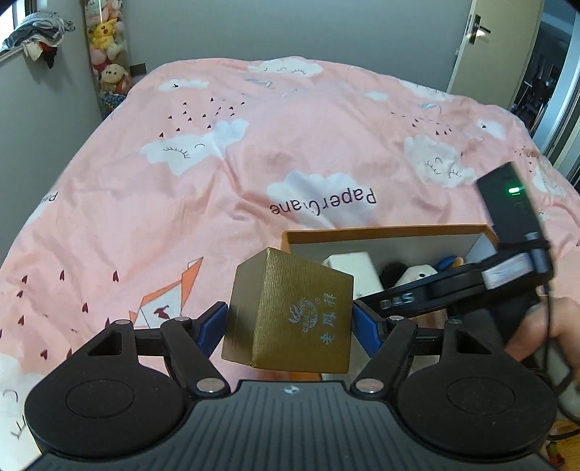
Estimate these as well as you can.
Query: Can you measure the open orange box located at (390, 232) to the gold cardboard box located at (290, 312)?
a: 0.042 m b: 0.194 m c: 0.019 m d: 0.090 m
Result: b
Query: How wide is the gold cardboard box located at (290, 312) where the fingers would close on it?
a: 0.214 m b: 0.060 m c: 0.113 m d: 0.032 m
Result: b
Query: Does the open orange box located at (390, 232) or the gold cardboard box located at (290, 312) sit farther from the camera?
a: the gold cardboard box b: the open orange box
Result: b
Query: Work out how far the pink bedspread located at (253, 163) is from the camera's viewpoint.
a: 0.207 m b: 0.391 m c: 0.058 m d: 0.110 m
Result: b
